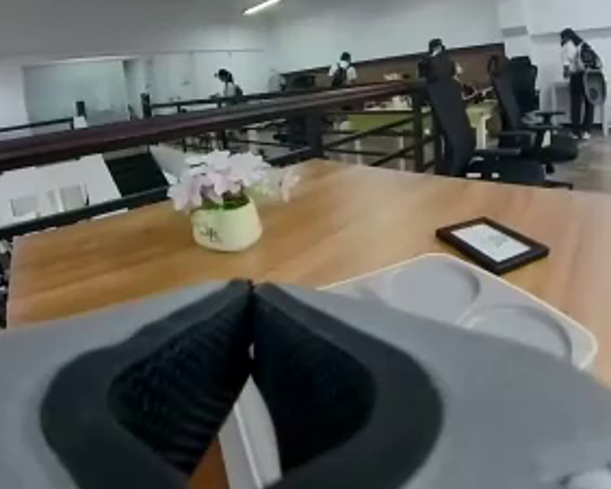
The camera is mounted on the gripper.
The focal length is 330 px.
Depth-wise, of the point at (421, 221) and the point at (527, 91), the nearer is the point at (421, 221).
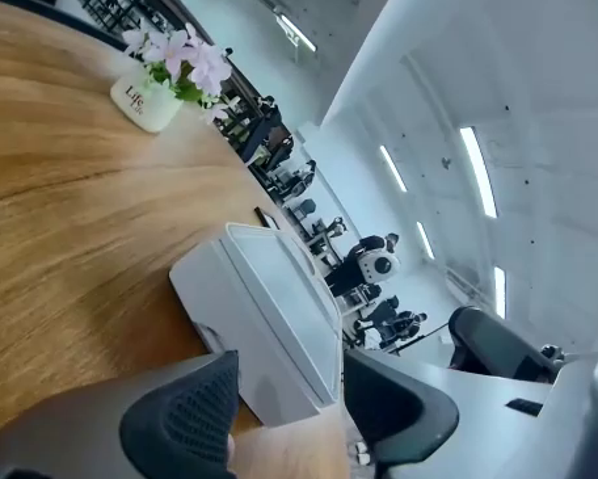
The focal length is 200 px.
Depth-wise, of the point at (306, 285) and the point at (471, 248), the nearer is the point at (306, 285).
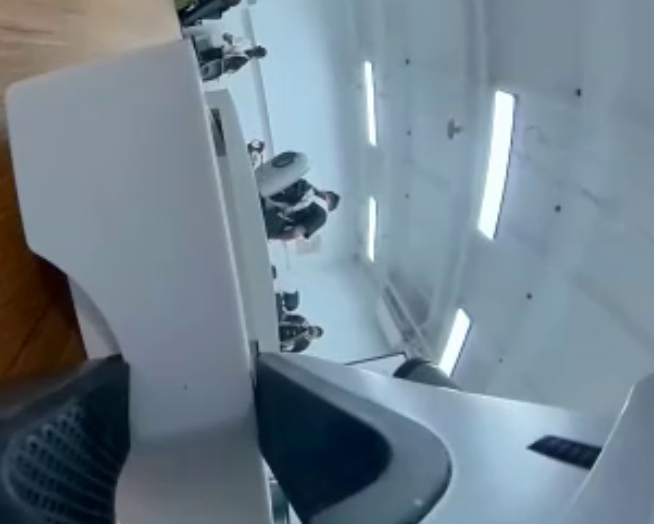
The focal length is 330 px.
Depth-wise, of the point at (187, 9) and the point at (127, 164), the nearer is the point at (127, 164).
